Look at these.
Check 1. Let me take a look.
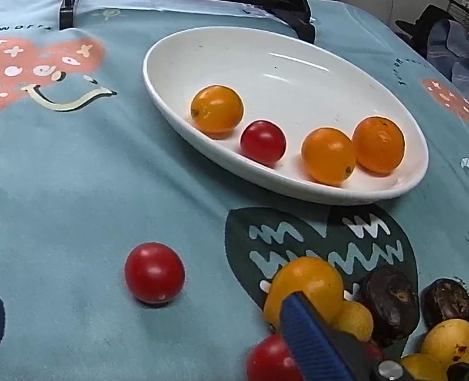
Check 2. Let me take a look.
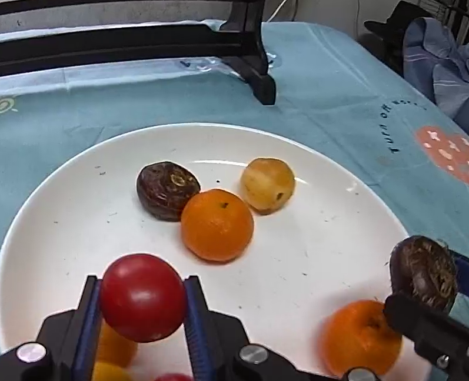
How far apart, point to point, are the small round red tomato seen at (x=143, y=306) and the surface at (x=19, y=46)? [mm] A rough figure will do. 335
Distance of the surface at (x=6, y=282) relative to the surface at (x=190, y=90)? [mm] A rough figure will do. 286
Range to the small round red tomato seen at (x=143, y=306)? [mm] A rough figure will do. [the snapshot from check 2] 100
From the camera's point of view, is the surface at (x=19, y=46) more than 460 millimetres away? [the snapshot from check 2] Nope.
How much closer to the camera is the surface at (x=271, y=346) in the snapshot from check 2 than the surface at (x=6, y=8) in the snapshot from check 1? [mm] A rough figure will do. 209
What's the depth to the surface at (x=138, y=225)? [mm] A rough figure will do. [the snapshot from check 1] 197
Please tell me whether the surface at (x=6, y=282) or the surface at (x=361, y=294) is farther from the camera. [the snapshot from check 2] surface at (x=361, y=294)
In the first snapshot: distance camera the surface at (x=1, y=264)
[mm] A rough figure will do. 154
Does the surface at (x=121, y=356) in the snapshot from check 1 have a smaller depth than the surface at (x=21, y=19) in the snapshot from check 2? Yep.
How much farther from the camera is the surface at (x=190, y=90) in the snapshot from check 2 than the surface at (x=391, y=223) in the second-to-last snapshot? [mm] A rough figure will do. 123
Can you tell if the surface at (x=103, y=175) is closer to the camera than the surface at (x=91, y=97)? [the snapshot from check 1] Yep.
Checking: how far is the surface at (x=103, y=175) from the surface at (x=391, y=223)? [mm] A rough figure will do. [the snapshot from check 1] 210
